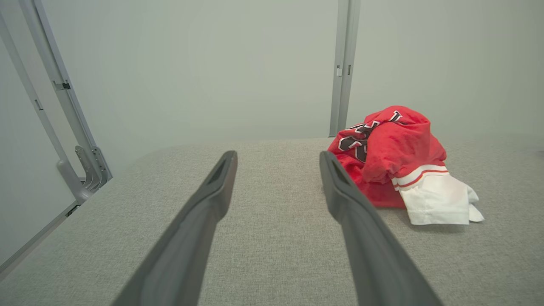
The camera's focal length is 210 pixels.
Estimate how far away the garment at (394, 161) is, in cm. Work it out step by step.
Actual size ≈ 15.5 cm
Edge pixels: (366, 117), (435, 224)
Apparent size = √((435 − 366)² + (224 − 117)²) = 127 px
Distance from the camera = focal length × actual size ÷ apparent size = 210 × 15.5 ÷ 127 = 25.6 cm
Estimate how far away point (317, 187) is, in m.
0.33
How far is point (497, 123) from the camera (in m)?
0.81
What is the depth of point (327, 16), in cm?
66.4
